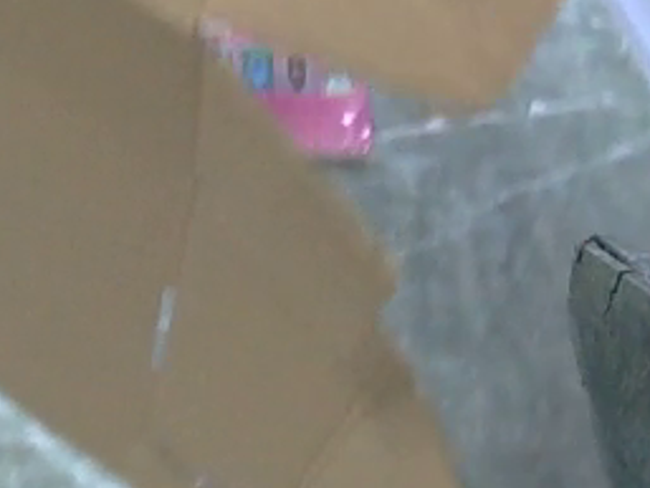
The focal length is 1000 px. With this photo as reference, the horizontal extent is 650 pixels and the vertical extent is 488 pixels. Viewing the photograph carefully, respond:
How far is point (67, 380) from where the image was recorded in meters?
0.40

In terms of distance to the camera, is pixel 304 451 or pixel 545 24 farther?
pixel 304 451

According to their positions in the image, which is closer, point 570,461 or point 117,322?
point 117,322

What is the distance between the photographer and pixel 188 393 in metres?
0.34

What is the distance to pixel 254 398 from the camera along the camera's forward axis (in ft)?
1.01

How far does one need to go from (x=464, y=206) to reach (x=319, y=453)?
290 millimetres

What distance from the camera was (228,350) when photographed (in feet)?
0.96

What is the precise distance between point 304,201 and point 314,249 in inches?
0.63

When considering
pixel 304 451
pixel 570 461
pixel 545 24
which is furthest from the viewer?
pixel 570 461

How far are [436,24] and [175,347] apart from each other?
0.569 ft

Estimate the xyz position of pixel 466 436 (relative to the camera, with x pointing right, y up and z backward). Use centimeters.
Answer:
(7.0, -9.5, -51.1)

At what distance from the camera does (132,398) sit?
0.37 m

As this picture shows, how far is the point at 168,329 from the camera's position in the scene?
1.012 ft

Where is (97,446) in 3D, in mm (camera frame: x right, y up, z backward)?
(-98, -86, -437)

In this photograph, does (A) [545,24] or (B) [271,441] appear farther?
(B) [271,441]

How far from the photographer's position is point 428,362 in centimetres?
52.2

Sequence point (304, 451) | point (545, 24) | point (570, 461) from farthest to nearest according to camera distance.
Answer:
point (570, 461) → point (304, 451) → point (545, 24)

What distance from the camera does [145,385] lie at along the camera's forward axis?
0.35 metres

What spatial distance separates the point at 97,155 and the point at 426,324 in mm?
310

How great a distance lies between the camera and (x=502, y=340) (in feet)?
1.77

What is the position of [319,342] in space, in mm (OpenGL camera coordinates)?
(-1, -24, -255)

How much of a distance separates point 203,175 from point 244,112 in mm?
33

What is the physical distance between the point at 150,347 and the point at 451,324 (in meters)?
0.24
